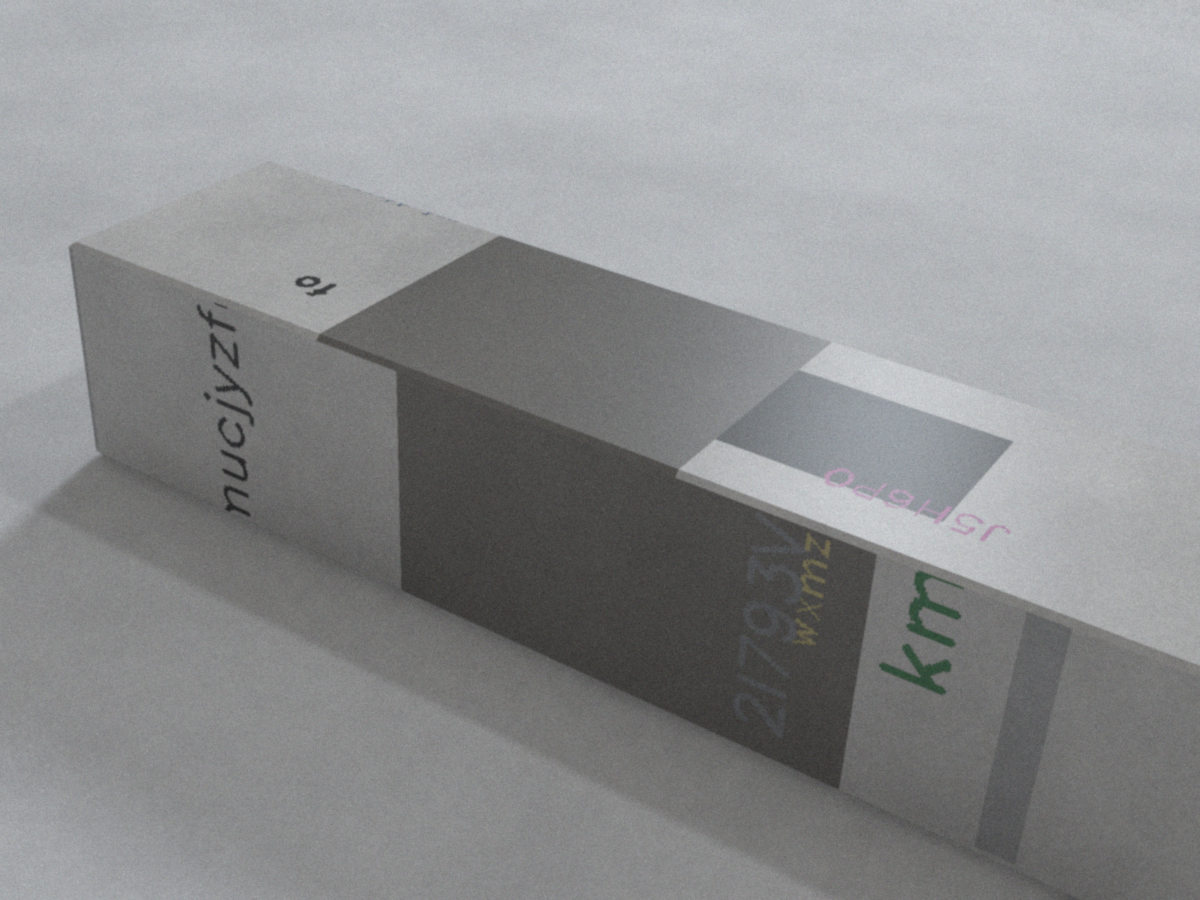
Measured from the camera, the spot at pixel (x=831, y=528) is 19 centimeters away.
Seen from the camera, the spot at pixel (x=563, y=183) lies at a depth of 37 centimeters.
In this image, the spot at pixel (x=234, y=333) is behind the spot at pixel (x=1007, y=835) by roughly 4 centimeters.
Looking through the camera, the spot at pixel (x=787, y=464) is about 20 centimeters away.
